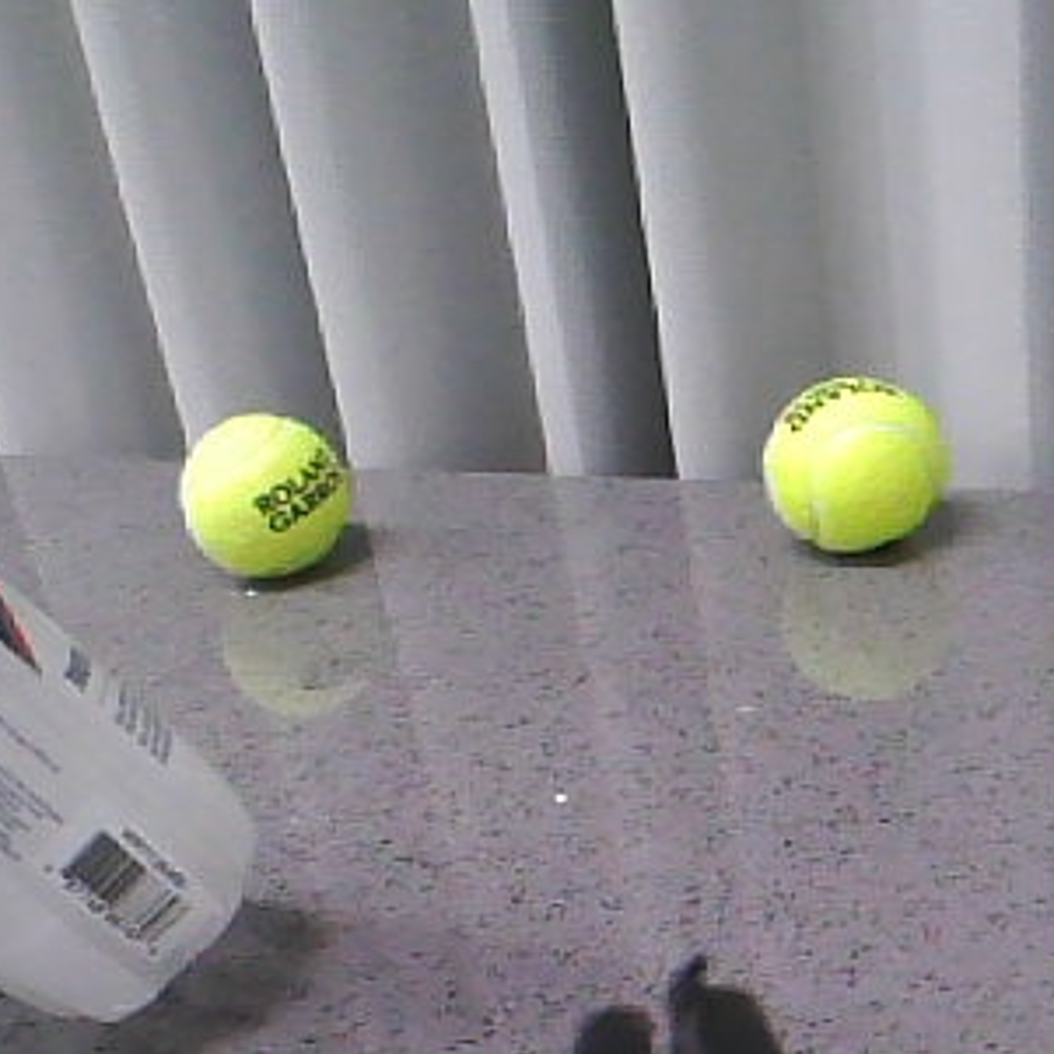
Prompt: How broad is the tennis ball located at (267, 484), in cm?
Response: 6.7

